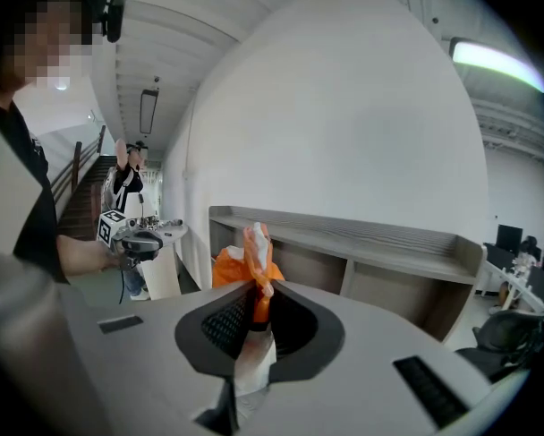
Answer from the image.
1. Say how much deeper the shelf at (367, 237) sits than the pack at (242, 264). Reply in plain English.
The shelf at (367, 237) sits deeper in the scene than the pack at (242, 264), by 20.3cm.
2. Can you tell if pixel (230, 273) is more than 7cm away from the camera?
Yes.
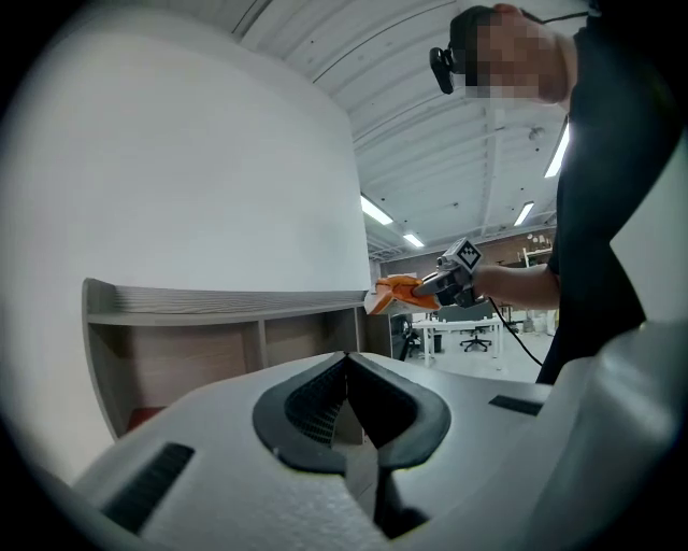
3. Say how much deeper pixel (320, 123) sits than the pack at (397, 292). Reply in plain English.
Pixel (320, 123) sits deeper in the scene than the pack at (397, 292), by 43.9cm.
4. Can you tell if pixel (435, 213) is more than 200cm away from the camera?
Yes.
